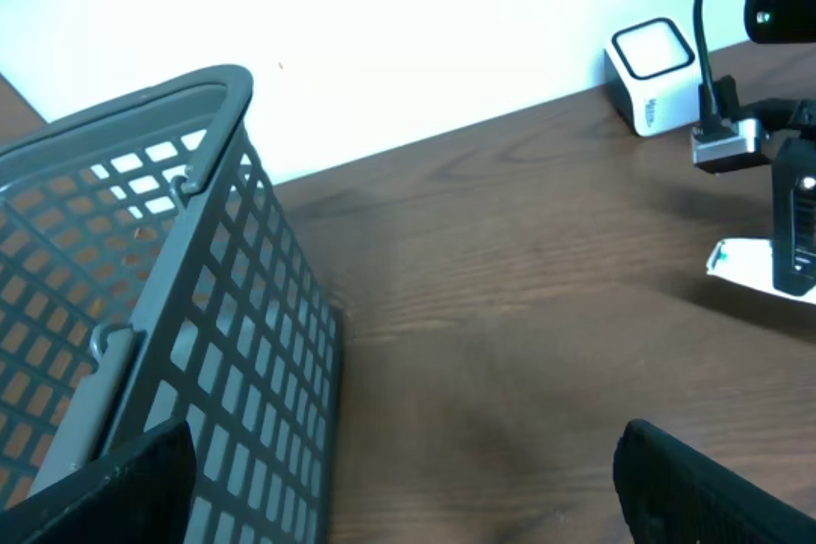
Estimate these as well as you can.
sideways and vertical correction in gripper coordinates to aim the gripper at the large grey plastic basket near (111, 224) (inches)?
Left: 10.6 inches, then down: 3.4 inches.
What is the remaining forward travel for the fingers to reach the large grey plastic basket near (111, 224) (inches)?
13.7 inches.
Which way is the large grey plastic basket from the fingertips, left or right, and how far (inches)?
Left: 10.6 inches.
